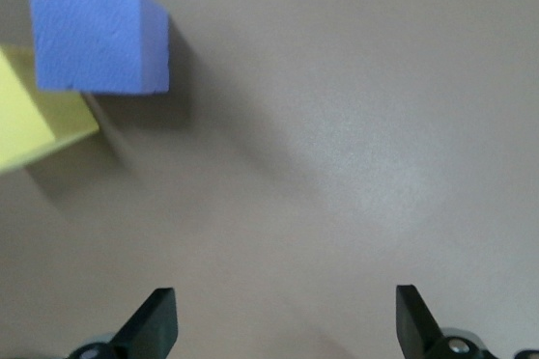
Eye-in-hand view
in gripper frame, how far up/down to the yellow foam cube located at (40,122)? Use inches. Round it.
Up by 3 in
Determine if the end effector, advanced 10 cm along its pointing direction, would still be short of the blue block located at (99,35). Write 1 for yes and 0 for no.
0
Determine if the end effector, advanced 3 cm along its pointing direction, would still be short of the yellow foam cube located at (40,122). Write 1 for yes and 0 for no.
1
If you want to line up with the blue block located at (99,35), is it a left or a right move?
Left
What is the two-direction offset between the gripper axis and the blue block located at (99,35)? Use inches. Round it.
Left by 4 in, then up by 5 in
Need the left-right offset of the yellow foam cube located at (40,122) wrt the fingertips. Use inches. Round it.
Left by 6 in
